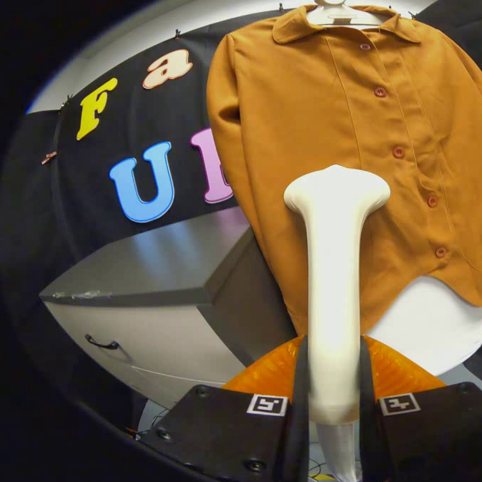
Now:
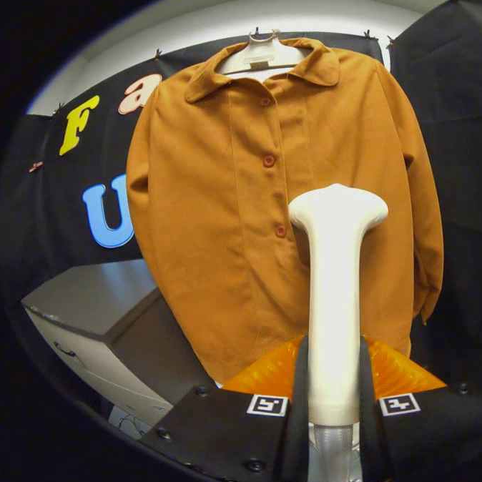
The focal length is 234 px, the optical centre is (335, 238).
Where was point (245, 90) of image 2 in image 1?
[341, 37]
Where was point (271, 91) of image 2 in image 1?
[370, 39]
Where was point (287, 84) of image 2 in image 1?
[381, 36]
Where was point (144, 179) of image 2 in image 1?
[234, 109]
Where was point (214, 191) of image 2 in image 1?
[326, 116]
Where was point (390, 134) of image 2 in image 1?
[470, 84]
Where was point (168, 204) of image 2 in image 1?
[268, 130]
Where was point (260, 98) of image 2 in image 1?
[359, 44]
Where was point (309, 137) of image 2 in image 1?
[410, 77]
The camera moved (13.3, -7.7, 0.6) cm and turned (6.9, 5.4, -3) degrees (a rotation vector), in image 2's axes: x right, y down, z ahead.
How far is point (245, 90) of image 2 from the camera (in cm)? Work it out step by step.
Match in image 1: (341, 37)
Lens distortion: too large to triangulate
Depth by eye ≈ 25.0 cm
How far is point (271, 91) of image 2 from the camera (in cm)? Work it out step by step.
Match in image 1: (370, 39)
Lens distortion: too large to triangulate
Depth by eye ≈ 25.7 cm
